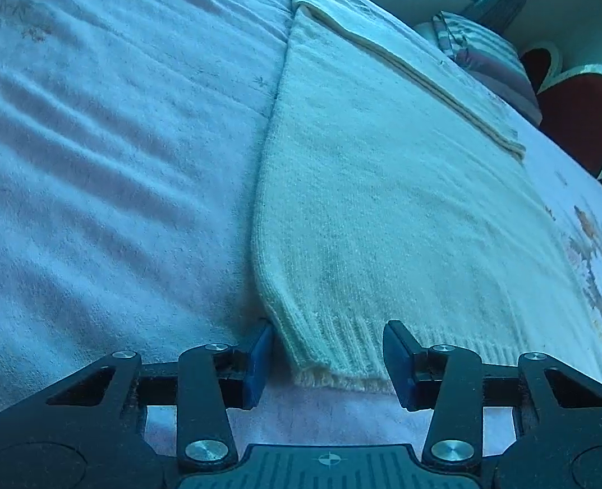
The sleeve @ (408,66) sits 47.4 centimetres from the camera.
The red scalloped headboard @ (583,105) and the pale pink bedsheet @ (50,121) sit about 205.3 centimetres from each other.
The depth of the pale pink bedsheet @ (50,121) is 16.1 centimetres.
Between the striped pillow @ (481,49) and the spot at pixel (237,17), the one lying at greater depth is the striped pillow @ (481,49).
A string stretched from the sleeve @ (408,66) to the striped pillow @ (481,49) would measure 133.0 centimetres.
Looking at the red scalloped headboard @ (583,105) and the cream knit sweater @ (385,206), the camera sits closer to the cream knit sweater.
Going straight from the cream knit sweater @ (385,206) to the spot at pixel (237,17) covers 21.4 centimetres.
Measured from the camera, the farther of the spot at pixel (435,372) and the spot at pixel (541,38) is the spot at pixel (541,38).
